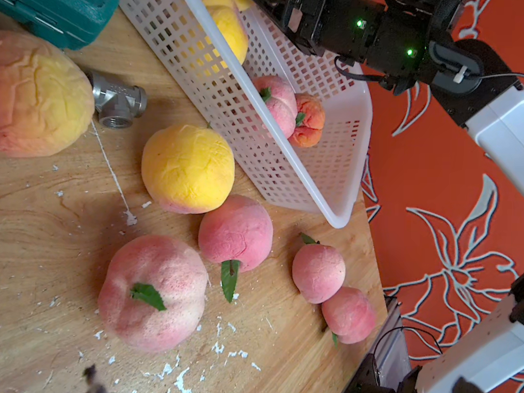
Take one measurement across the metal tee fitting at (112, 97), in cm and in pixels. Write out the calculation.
Actual size ≈ 3.9 cm
Opposite edges: (102, 125), (119, 81)
Apparent size = √((119 - 102)² + (125 - 81)²) = 47 px
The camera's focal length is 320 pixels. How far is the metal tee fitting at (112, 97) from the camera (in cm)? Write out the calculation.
Depth = focal length · actual size / apparent size = 320 · 3.9 / 47 = 26.6 cm
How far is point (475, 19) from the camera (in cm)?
56.8
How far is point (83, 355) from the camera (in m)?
0.27
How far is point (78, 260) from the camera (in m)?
0.28
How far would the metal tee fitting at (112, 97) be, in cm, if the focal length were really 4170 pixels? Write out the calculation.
Depth = focal length · actual size / apparent size = 4170 · 3.9 / 47 = 346.0 cm
